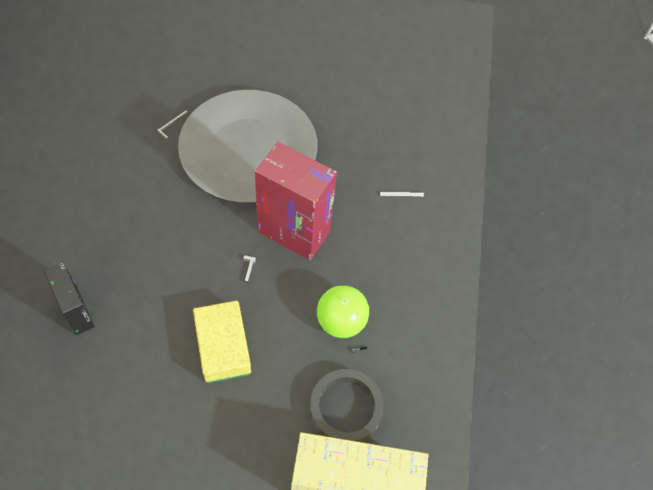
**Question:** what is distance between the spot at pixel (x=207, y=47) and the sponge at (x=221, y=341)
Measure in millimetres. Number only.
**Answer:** 578

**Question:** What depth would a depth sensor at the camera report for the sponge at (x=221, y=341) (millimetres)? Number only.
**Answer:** 999

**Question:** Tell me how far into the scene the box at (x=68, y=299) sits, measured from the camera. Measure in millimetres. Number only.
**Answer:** 974

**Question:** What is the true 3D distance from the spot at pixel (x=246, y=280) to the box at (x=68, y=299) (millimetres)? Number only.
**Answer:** 251

